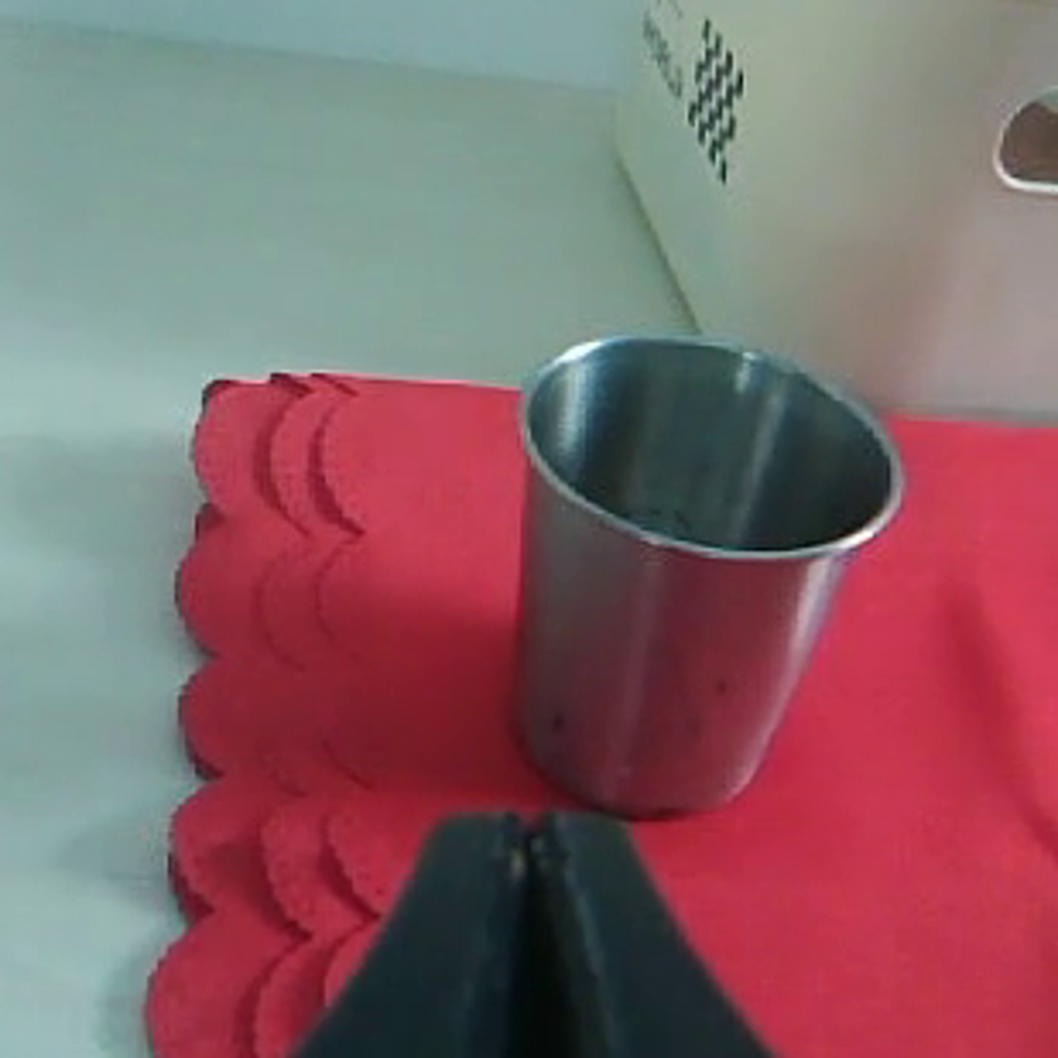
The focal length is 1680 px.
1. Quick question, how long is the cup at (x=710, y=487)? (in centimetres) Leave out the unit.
9.7
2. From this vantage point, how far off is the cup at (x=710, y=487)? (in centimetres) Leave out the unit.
36.0
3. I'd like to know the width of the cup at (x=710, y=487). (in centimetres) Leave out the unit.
6.2
